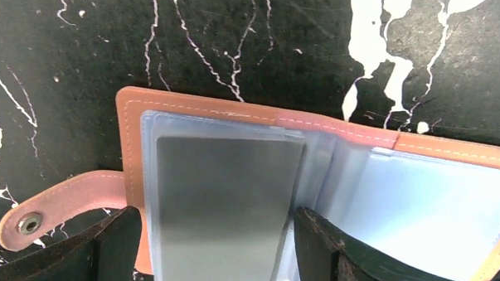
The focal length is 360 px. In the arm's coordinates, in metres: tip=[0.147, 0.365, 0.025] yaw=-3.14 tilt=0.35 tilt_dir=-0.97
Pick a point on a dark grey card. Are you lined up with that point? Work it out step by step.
Dark grey card: pixel (226, 177)
Going straight down, the gripper lands at: (216, 209)
Offset right in the picture ≈ 0.004 m
Offset up in the picture ≈ 0.016 m
Picture right, in the arm's axes = (cos(yaw), sin(yaw)) = (cos(-3.14), sin(-3.14)) = (-1.000, -0.002)
Picture up, in the arm's axes = (-sin(yaw), cos(yaw)) = (0.002, -1.000)
Move = offset right × picture right + offset up × picture up = 0.004 × (-1.000, -0.002) + 0.016 × (0.002, -1.000) = (-0.004, -0.016) m
Goal = tip + move = (0.147, 0.365) + (-0.004, -0.016) = (0.143, 0.349) m
Length of the move = √((-0.004)² + (-0.016)²) = 0.016 m
Lined up (within 0.02 m)? 0.016 < 0.02, so yes
